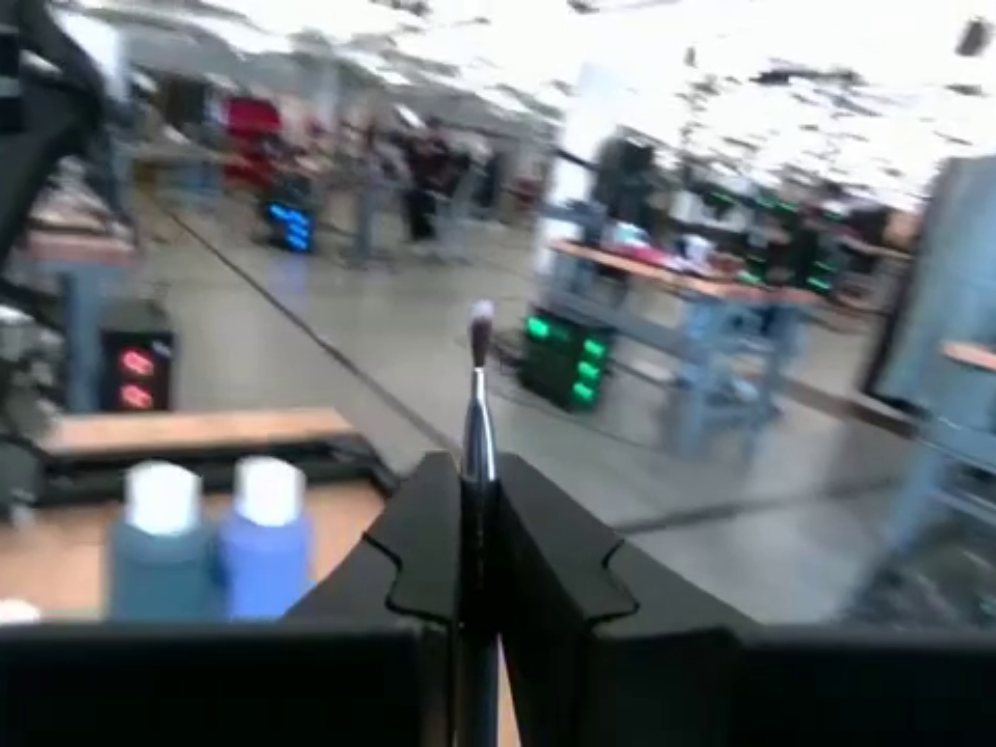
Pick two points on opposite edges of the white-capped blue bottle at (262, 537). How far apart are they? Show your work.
Physical size ~ 4.2 cm
Edge pixels: (220, 537), (310, 537)
Apparent size = 310 - 220 = 90 px
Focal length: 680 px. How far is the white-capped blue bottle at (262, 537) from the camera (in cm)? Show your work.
Distance from the camera = focal length * physical size / apparent size = 680 * 4.2 / 90 = 31.7 cm
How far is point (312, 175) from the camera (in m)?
5.586
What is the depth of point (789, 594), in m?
2.176
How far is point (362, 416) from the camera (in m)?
3.045
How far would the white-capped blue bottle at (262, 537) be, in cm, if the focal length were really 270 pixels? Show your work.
Distance from the camera = focal length * physical size / apparent size = 270 * 4.2 / 90 = 12.6 cm
